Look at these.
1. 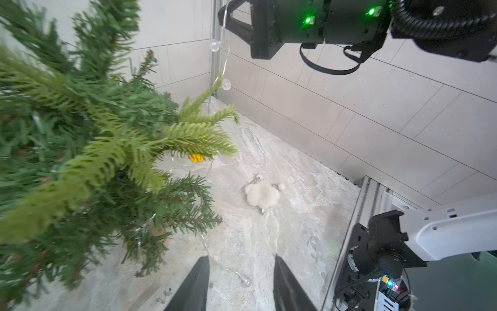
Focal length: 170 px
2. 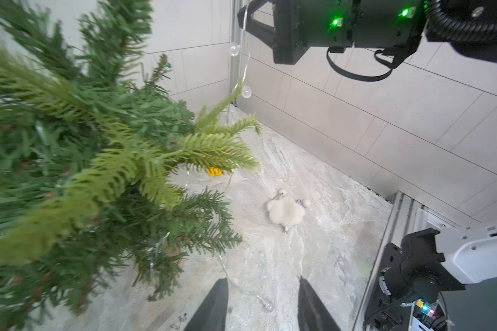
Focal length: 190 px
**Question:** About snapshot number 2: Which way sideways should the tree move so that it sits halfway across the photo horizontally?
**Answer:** Right.

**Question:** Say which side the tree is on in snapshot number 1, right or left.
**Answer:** Left.

